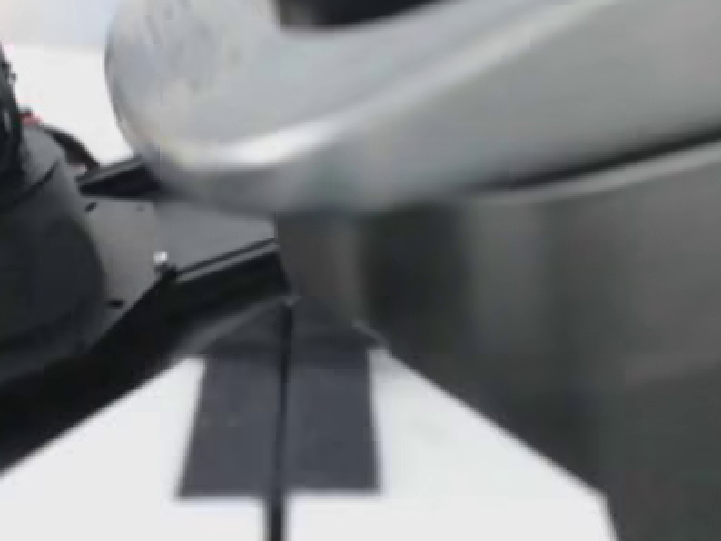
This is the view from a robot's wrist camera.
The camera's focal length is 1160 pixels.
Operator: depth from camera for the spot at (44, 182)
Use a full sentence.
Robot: Looking through the camera, the spot at (44, 182) is about 606 mm away.
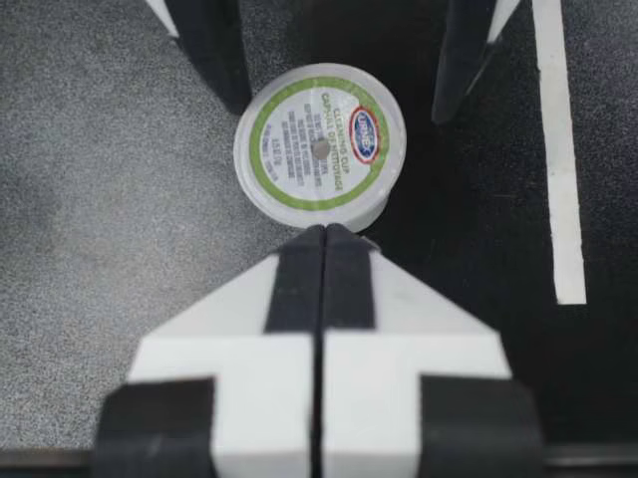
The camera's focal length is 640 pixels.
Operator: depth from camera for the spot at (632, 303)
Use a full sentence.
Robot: Looking through the camera, the spot at (632, 303) is about 193 mm away.
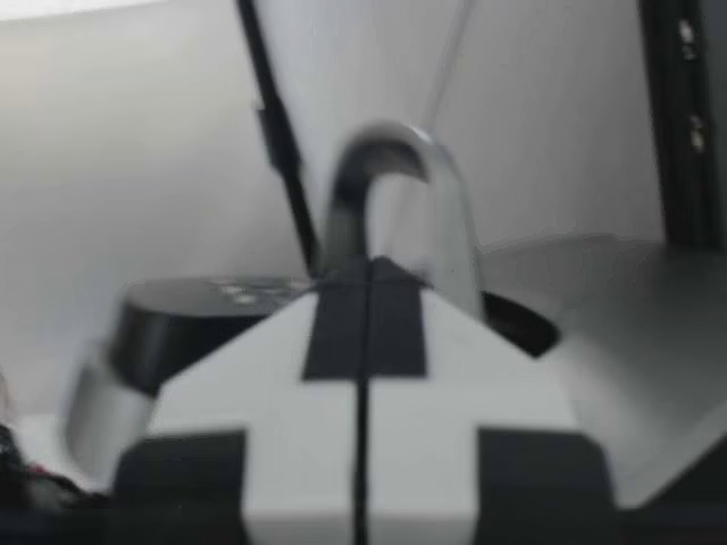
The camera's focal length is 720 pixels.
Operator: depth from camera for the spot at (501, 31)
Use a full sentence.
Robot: Looking through the camera, the spot at (501, 31) is about 490 mm away.
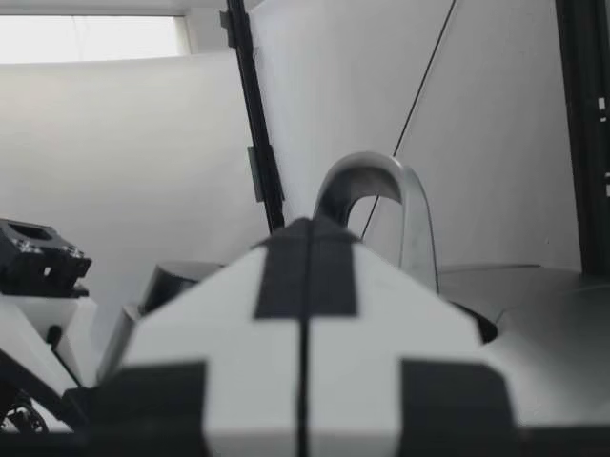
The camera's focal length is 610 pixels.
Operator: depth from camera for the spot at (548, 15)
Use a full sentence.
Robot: Looking through the camera, the spot at (548, 15) is about 417 mm away.
